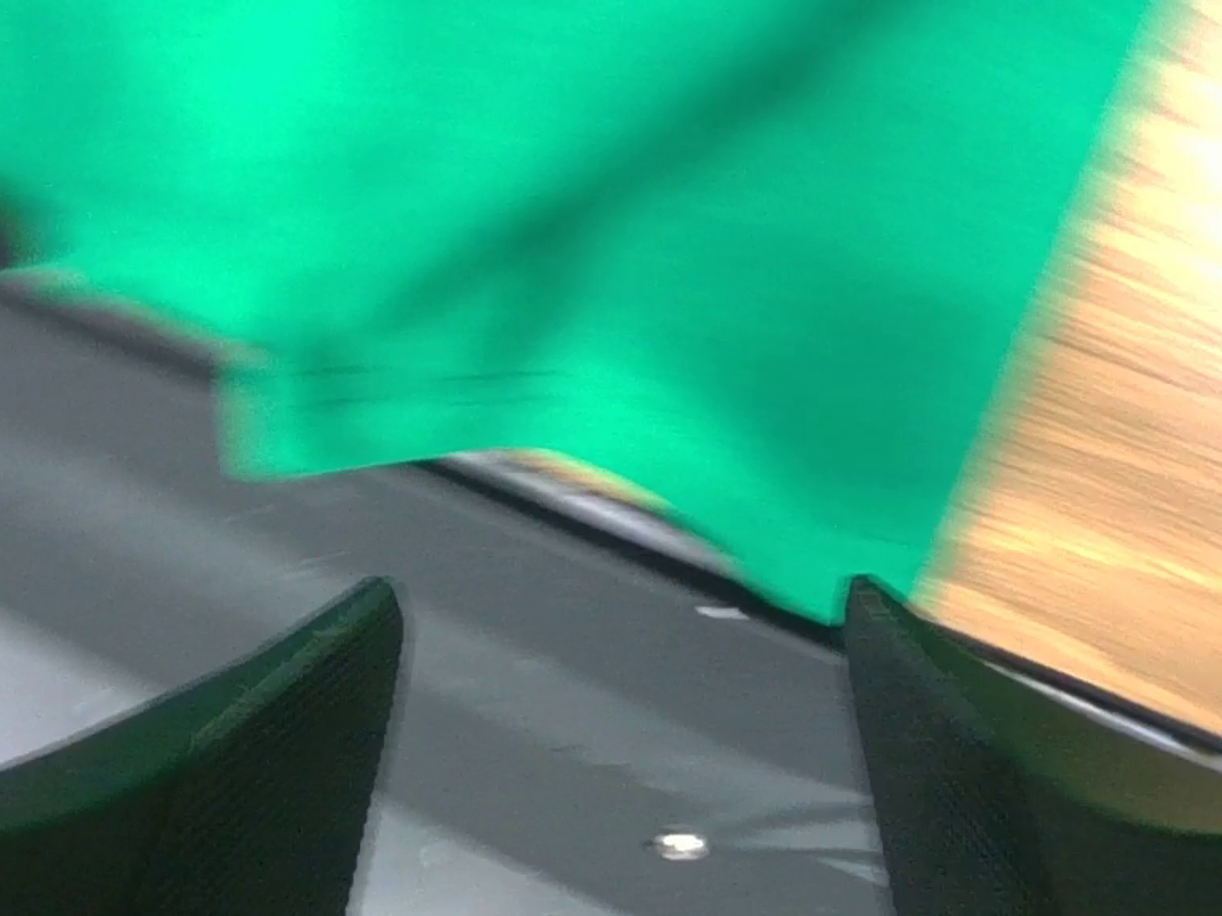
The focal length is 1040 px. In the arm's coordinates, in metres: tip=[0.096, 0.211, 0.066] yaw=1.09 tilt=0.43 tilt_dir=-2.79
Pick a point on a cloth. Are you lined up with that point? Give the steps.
Cloth: at (593, 163)
Going straight down, the gripper lands at: (722, 426)
Gap right in the picture ~ -0.024 m
Gap up in the picture ~ 0.046 m
Picture right, in the arm's axes = (cos(yaw), sin(yaw)) = (cos(1.09), sin(1.09)) = (0.462, 0.887)
Picture up, in the arm's axes = (-sin(yaw), cos(yaw)) = (-0.887, 0.462)
Move = gap right * picture right + gap up * picture up = -0.024 * (0.462, 0.887) + 0.046 * (-0.887, 0.462) = (-0.052, 0.000) m
Goal = tip + move = (0.096, 0.211) + (-0.052, 0.000) = (0.044, 0.211) m
Distance to move = sqrt((-0.052)**2 + 0.000**2) = 0.052 m
Lined up (within 0.02 m)? 0.052 >= 0.02, so no
